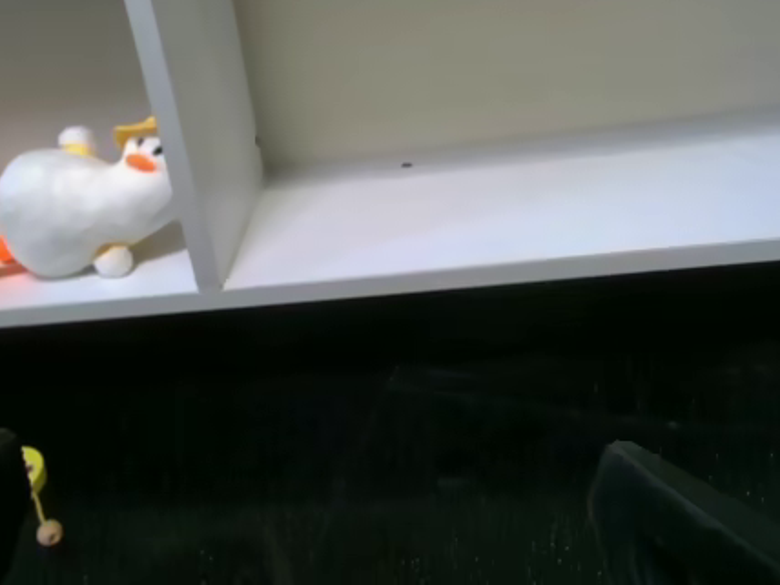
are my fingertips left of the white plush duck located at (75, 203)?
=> nope
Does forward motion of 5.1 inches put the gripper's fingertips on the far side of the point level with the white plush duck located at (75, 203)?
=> nope
